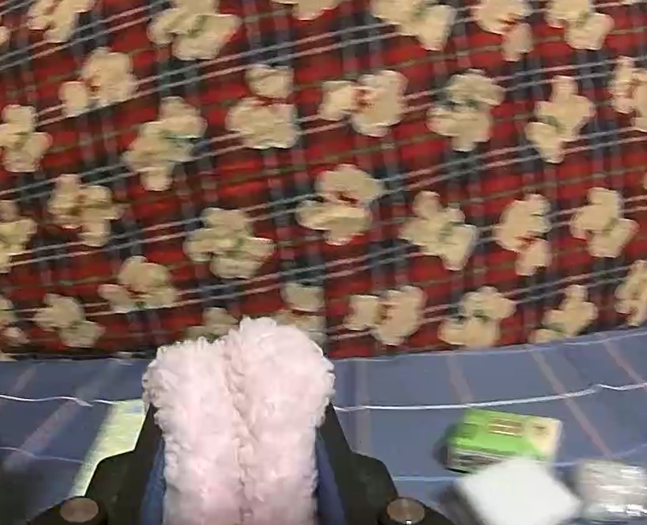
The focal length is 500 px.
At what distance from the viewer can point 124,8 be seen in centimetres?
38.6

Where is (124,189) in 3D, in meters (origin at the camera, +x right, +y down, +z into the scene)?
(-0.184, -0.071, 0.434)

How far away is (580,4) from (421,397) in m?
0.420

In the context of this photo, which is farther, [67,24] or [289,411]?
[67,24]

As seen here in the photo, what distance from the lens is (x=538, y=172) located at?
1.488 ft

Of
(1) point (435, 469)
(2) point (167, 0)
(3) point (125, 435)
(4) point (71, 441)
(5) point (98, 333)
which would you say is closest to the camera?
(3) point (125, 435)

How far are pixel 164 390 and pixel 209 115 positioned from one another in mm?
357

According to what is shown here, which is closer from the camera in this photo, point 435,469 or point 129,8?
point 435,469

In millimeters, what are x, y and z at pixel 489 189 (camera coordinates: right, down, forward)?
(163, -71, 458)

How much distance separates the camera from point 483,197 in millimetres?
461

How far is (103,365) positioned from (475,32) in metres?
0.506

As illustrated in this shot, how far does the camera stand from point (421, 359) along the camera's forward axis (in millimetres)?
475

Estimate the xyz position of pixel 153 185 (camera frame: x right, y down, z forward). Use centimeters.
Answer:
(-15.5, -7.3, 43.5)

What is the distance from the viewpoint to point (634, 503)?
22.8 cm

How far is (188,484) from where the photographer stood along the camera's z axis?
3.57 inches

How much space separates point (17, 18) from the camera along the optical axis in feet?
1.269

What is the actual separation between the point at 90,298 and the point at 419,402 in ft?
1.115

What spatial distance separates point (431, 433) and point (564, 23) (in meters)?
0.406

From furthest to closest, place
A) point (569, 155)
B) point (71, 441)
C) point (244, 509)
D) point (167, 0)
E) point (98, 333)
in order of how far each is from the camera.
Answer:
point (98, 333) > point (569, 155) > point (167, 0) > point (71, 441) > point (244, 509)

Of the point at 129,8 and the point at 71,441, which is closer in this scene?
the point at 71,441

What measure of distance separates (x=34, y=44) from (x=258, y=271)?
0.322m

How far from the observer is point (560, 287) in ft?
1.583

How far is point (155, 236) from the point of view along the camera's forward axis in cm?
45.2
